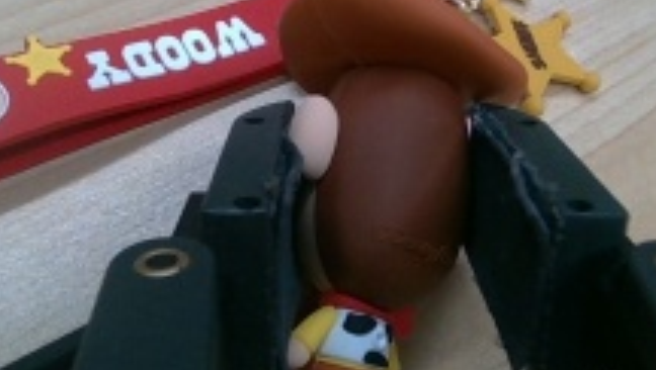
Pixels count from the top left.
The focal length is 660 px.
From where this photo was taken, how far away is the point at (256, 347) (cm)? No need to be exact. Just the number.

7

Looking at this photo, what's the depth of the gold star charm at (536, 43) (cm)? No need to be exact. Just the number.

13

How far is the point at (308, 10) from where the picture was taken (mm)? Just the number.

89

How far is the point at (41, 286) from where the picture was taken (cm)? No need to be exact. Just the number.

10

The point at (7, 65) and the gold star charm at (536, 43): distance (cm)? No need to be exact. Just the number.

10

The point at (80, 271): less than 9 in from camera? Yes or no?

Yes.

